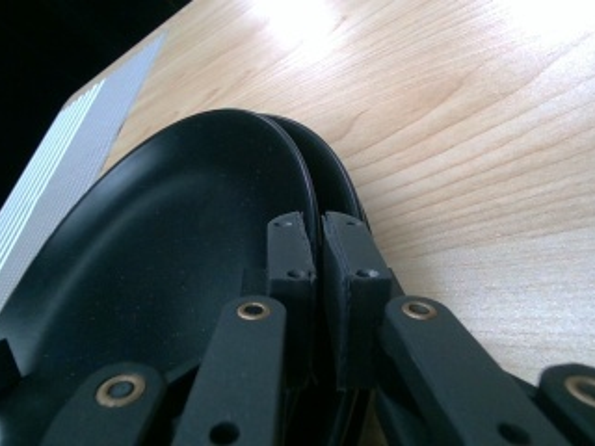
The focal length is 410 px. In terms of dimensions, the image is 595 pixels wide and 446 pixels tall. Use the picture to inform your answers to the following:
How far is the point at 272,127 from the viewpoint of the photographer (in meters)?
0.150

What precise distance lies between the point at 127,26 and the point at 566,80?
1621 mm

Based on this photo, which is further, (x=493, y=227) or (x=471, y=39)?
(x=471, y=39)

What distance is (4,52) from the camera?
1210 mm

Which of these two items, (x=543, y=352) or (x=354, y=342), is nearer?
(x=354, y=342)

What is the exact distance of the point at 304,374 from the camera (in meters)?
0.079

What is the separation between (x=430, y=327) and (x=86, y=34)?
65.02 inches

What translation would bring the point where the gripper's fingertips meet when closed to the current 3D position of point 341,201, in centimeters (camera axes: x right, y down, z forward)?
(0.9, -1.3, 0.9)

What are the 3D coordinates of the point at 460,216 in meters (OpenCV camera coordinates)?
(0.057, -0.002, 0.145)

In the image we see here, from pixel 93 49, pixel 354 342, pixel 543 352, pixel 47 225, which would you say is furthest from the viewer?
pixel 93 49

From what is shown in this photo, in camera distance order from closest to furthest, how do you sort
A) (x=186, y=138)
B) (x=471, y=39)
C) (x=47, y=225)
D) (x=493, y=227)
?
(x=493, y=227), (x=471, y=39), (x=186, y=138), (x=47, y=225)

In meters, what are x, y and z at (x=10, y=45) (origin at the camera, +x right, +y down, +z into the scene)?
(-0.901, -0.557, 1.219)

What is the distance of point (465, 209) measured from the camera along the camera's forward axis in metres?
0.145

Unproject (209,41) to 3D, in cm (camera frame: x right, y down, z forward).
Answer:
(-8.8, -18.0, 39.7)

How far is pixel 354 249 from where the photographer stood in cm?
8.6

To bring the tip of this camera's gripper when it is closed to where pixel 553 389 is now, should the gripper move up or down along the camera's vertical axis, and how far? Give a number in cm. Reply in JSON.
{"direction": "down", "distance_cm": 1.6}

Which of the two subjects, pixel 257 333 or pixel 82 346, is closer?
pixel 257 333

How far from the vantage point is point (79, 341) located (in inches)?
8.33

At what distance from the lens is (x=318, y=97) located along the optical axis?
234mm

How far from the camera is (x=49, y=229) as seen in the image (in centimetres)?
40.5

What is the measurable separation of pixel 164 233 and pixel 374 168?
0.372 ft

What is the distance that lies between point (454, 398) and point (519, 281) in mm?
85

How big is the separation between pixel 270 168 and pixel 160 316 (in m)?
0.091

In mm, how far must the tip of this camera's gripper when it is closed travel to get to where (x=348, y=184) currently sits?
25

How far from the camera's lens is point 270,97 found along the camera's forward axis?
267 millimetres

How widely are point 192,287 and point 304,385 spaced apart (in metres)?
0.118

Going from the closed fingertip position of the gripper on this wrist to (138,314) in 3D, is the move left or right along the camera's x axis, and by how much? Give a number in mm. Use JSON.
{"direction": "left", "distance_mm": 85}
